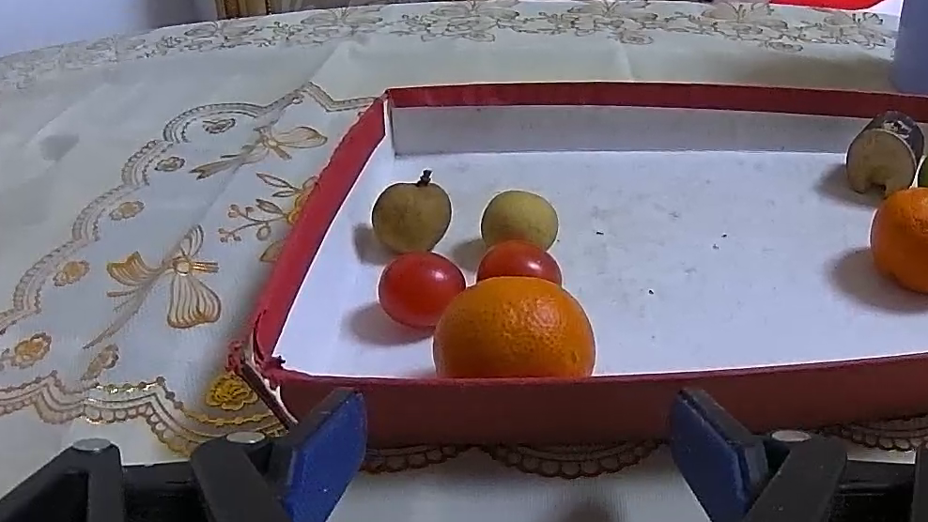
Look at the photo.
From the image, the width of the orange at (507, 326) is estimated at 26 mm.
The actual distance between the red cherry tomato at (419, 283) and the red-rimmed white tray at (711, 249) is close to 115 mm.
